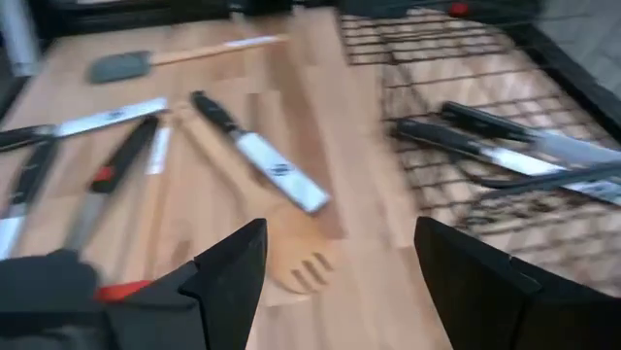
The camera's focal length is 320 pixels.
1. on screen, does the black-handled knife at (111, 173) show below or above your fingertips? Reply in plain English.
The black-handled knife at (111, 173) appears above the fingertips in the 2D image.
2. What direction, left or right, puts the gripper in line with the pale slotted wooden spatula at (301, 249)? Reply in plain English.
Compared with the jaws, the pale slotted wooden spatula at (301, 249) is off to the left.
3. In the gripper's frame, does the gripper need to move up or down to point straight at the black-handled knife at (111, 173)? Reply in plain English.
For pointing at the black-handled knife at (111, 173), the required vertical shift in the tool frame is down.
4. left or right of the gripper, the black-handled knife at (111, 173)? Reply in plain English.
The lateral correction needed for the black-handled knife at (111, 173) is to the left.
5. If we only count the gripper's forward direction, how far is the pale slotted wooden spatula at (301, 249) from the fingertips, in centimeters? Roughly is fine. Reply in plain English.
The pale slotted wooden spatula at (301, 249) lies ahead of the gripper tips, along the gripper axis, by 15 cm.
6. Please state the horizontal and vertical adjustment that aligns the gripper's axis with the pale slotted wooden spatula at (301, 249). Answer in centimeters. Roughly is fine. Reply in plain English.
The alignment correction needed for the pale slotted wooden spatula at (301, 249) in gripper coordinates is 2 cm to the left and 11 cm down.
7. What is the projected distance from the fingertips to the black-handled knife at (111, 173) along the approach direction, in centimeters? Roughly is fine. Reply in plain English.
Ignoring sideways offset, the black-handled knife at (111, 173) is ahead of the fingertips along the tool axis by 21 cm.
